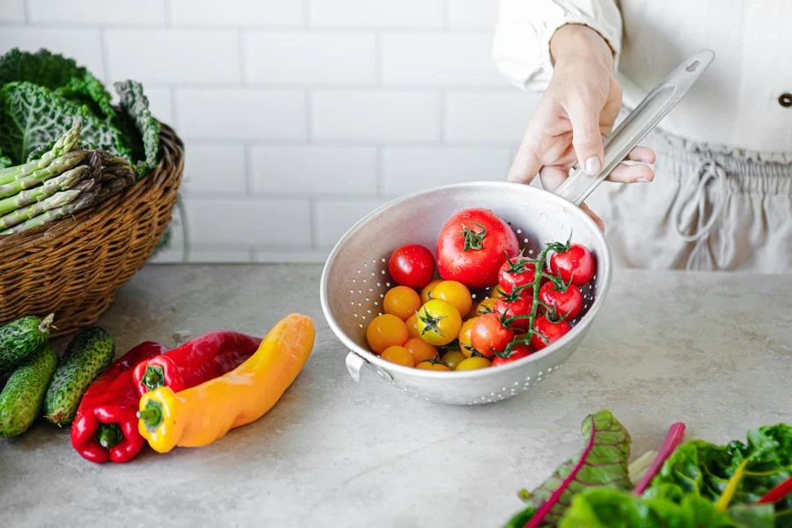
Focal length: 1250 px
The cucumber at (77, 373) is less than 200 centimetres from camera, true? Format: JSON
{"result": true}
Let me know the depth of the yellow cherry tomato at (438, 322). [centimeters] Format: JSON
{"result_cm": 104.0}
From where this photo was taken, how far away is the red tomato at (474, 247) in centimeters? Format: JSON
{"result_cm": 106.2}
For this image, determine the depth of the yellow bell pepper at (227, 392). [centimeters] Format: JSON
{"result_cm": 101.2}
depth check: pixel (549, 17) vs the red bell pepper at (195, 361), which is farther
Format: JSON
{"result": "pixel (549, 17)"}
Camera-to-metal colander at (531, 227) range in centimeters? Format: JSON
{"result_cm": 110.4}
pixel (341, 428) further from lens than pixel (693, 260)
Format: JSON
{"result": false}
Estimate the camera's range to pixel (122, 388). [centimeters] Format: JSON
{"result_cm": 102.7}
